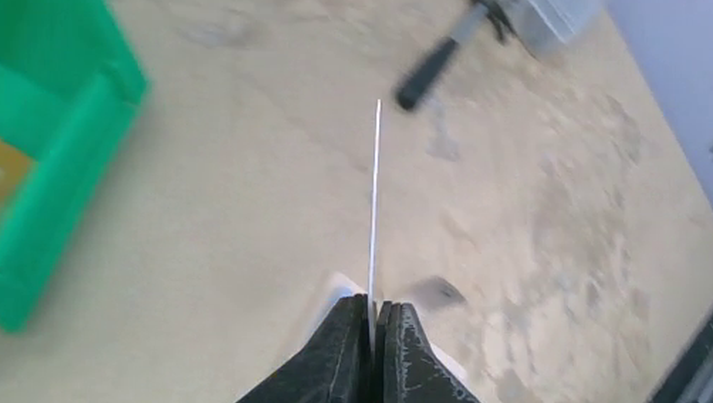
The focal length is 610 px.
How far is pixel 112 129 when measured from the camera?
0.870 ft

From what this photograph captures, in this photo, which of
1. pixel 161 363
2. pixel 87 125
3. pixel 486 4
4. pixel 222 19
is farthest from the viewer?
pixel 486 4

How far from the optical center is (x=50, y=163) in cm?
23.6

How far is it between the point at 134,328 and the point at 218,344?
0.126ft

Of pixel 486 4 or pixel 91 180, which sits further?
pixel 486 4

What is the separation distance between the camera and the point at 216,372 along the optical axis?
0.288 metres

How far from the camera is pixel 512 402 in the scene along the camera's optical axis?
1.256ft

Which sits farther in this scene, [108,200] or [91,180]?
[108,200]

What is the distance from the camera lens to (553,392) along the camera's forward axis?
40.6 cm

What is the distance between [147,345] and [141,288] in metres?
0.026

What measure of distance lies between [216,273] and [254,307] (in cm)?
2.5

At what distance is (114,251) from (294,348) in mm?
97

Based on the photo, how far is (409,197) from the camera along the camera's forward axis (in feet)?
1.294

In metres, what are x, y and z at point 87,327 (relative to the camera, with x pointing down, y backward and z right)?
(0.053, -0.267, -0.113)

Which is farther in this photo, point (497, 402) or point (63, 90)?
point (497, 402)

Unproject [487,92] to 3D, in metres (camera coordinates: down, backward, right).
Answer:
(-0.086, -0.479, 0.104)

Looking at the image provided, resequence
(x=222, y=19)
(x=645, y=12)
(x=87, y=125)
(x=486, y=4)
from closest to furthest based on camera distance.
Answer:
(x=87, y=125), (x=222, y=19), (x=486, y=4), (x=645, y=12)

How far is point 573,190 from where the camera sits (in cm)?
49.9

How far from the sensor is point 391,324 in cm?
11.8

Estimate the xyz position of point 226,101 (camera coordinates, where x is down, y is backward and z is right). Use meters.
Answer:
(-0.055, -0.343, -0.070)

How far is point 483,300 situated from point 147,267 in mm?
214

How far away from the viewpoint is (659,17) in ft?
2.179
